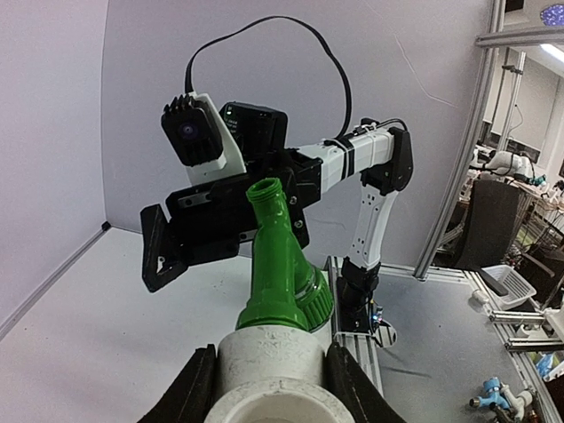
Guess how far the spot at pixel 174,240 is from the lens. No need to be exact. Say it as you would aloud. Ten inches.
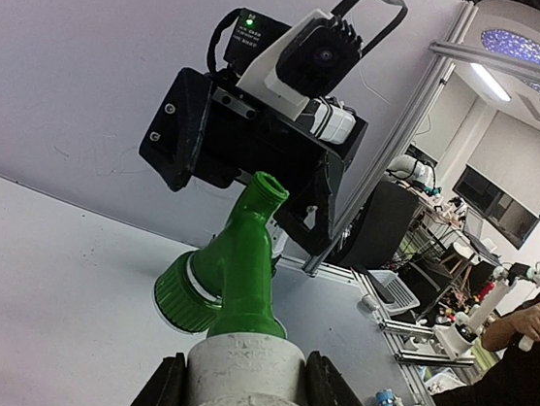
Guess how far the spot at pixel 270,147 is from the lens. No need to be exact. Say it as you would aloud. Nine inches.
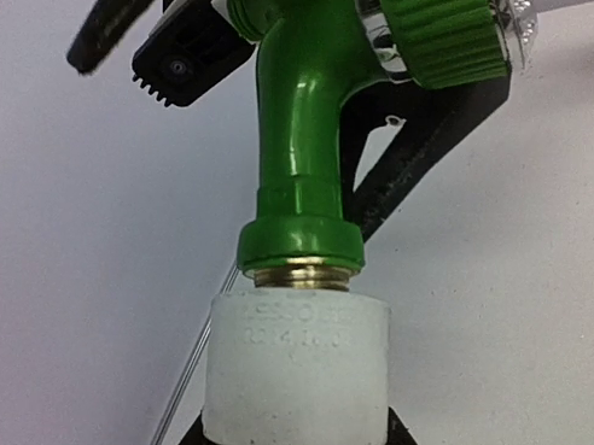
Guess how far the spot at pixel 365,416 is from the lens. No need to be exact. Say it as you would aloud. Three inches.
